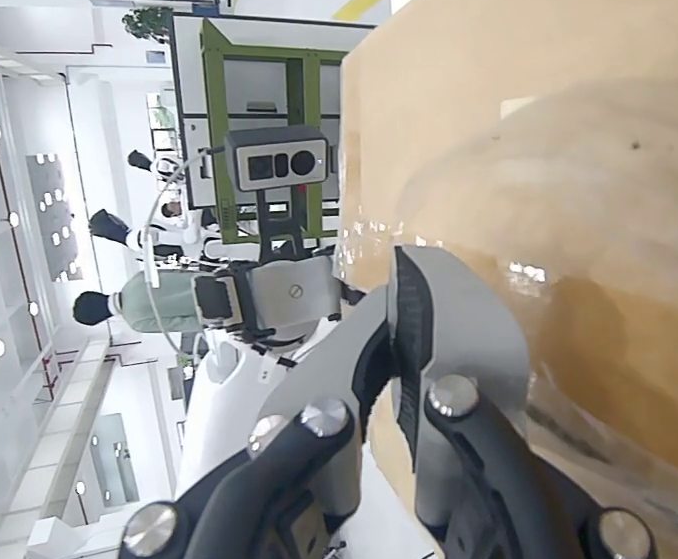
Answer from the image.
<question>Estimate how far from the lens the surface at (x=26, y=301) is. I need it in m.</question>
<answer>~6.865 m</answer>
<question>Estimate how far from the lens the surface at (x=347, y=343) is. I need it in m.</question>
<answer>~0.107 m</answer>
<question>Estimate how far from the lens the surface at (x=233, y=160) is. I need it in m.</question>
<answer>~0.313 m</answer>
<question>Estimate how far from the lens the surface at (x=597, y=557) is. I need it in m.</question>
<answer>~0.059 m</answer>
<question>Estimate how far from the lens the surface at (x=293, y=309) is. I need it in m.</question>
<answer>~0.293 m</answer>
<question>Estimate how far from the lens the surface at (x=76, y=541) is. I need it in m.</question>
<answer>~5.868 m</answer>
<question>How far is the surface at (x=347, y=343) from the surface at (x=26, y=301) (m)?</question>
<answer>~7.995 m</answer>
